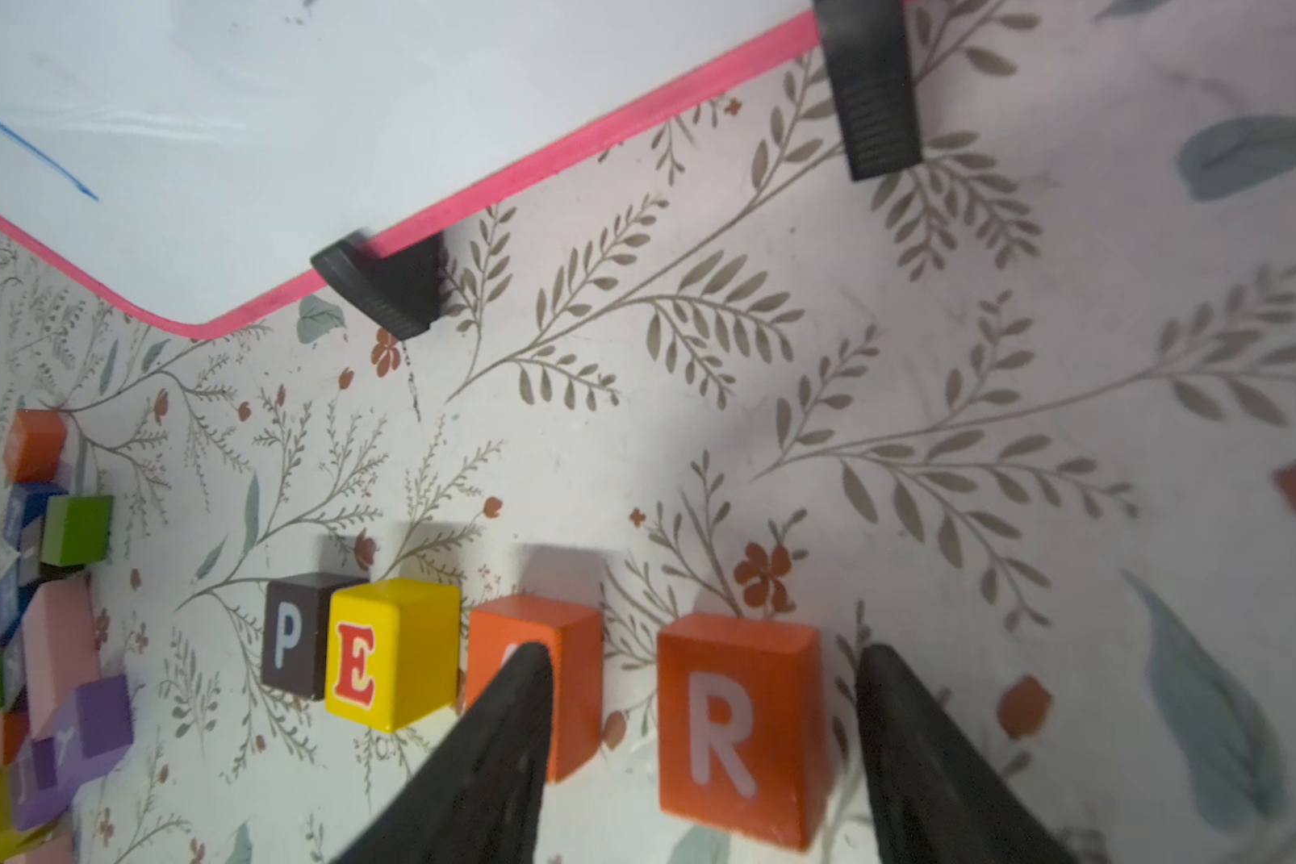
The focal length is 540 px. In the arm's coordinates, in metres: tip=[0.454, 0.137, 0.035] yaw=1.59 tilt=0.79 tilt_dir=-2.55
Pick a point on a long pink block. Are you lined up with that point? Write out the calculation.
Long pink block: pixel (73, 664)
Where the gripper would land if lowered straight down: (717, 675)
Gap right in the picture ≈ -0.338 m
Gap up in the picture ≈ -0.051 m (measured in the arm's xy plane; from this camera angle, the point appears above the landing spot)
Picture right, in the arm's axes = (cos(yaw), sin(yaw)) = (cos(1.59), sin(1.59)) = (-0.019, 1.000)
Picture up, in the arm's axes = (-sin(yaw), cos(yaw)) = (-1.000, -0.019)
Move = gap right × picture right + gap up × picture up = -0.338 × (-0.019, 1.000) + (-0.051) × (-1.000, -0.019) = (0.057, -0.337) m
New position = tip + move = (0.454, 0.137) + (0.057, -0.337) = (0.511, -0.200) m
Length of the move = √(0.057² + (-0.337)²) = 0.342 m
Lined up (within 0.02 m)? 0.342 ≥ 0.02, so no
